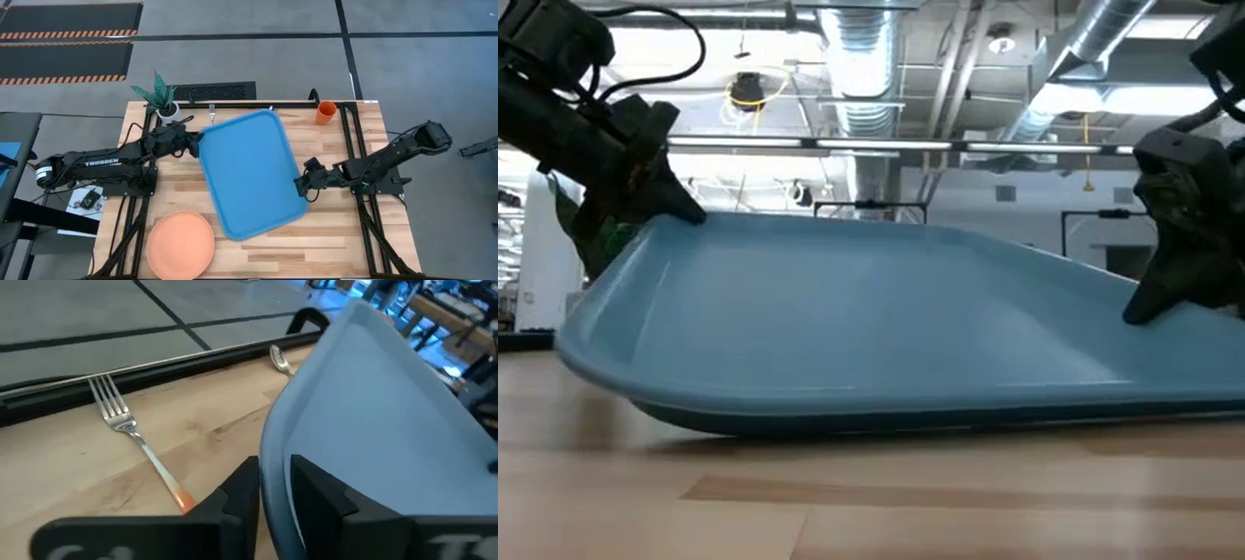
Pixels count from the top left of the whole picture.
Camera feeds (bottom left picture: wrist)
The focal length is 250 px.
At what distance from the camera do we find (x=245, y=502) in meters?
0.066

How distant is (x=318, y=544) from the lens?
0.071 m

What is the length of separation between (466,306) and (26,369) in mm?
2668

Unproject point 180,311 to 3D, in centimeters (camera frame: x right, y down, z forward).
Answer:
(-63.3, -98.7, 222.6)

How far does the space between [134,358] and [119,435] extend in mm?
1552

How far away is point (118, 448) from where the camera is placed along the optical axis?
25.2 centimetres

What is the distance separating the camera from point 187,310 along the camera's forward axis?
2.285 metres

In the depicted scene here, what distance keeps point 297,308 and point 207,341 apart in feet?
5.698

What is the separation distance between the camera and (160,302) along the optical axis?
7.270ft

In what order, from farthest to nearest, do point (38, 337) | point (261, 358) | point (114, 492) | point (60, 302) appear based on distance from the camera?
point (60, 302) > point (38, 337) > point (261, 358) > point (114, 492)

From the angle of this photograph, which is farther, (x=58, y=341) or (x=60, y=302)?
(x=60, y=302)

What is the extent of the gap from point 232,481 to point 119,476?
0.644 ft

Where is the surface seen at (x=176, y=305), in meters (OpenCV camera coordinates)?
(-0.680, -1.073, 2.288)

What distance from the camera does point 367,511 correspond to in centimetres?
6.0

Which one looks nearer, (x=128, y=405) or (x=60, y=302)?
(x=128, y=405)

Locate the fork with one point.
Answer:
(117,416)

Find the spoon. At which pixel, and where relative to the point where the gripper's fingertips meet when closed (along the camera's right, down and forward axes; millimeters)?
[278,358], offset (38, -133, 335)

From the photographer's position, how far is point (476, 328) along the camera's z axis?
147.8 centimetres

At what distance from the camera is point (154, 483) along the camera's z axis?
240 millimetres
